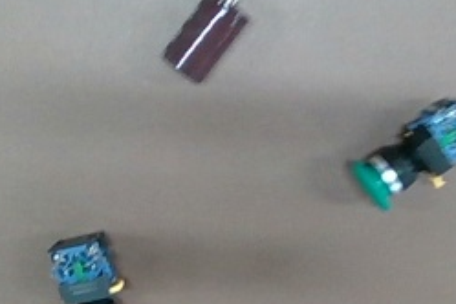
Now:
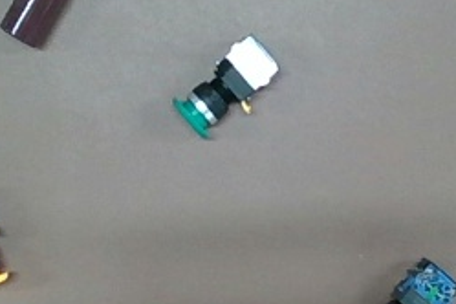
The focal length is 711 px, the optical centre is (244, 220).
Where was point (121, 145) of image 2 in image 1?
[280, 202]
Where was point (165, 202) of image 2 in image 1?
[320, 269]
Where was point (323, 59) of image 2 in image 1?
out of view
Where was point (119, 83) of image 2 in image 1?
[289, 132]
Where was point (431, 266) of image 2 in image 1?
out of view
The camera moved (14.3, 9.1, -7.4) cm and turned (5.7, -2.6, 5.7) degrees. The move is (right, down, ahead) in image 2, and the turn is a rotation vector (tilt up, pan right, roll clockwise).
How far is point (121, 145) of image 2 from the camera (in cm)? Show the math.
Same point in image 1: (280, 202)
Lens distortion: small
Corrected for the turn = (280, 202) rotated by (-5.7, 2.6, -5.7) degrees = (314, 268)
Parallax in x = 314 - 121 = 193 px
Pixels from centre = 314 - 244 = 70 px
Depth = (focal length * move right - pixels from centre * move ahead) / parallax = (711 * 14.3 - 70 * (-7.4)) / 193 = (10167.3 - (-518)) / 193 = 10685.3 / 193 = 55.4 cm
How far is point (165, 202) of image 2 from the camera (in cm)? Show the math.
Same point in image 1: (320, 269)
Lens distortion: small
Corrected for the turn = (320, 269) rotated by (-5.7, 2.6, -5.7) degrees = (362, 332)
Parallax in x = 362 - 165 = 197 px
Pixels from centre = 362 - 244 = 118 px
Depth = (focal length * move right - pixels from centre * move ahead) / parallax = (711 * 14.3 - 118 * (-7.4)) / 197 = (10167.3 - (-873.2)) / 197 = 11040.5 / 197 = 56.0 cm
